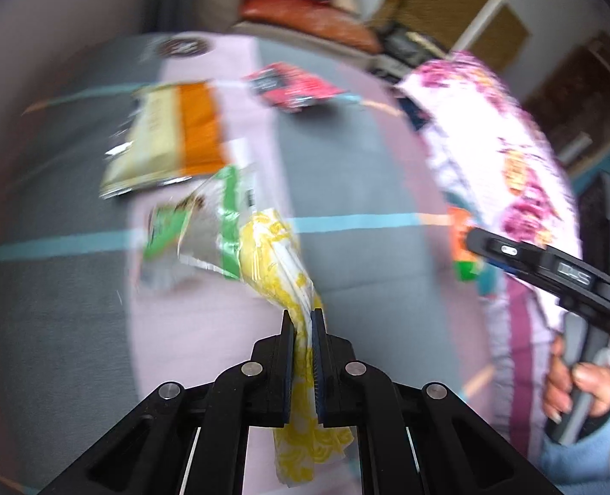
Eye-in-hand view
The yellow-patterned napkin at column 284, row 269 appears at a camera distance of 4.8 inches.
From the viewpoint of this photo, the orange snack bag at column 170, row 136 is 7.0 inches away.
When the spot at column 430, row 408 and the spot at column 270, row 183 are compared by distance to the camera, the closer is the spot at column 430, row 408.
From the viewpoint of this photo, the spot at column 218, row 87 is 10.3 inches away.
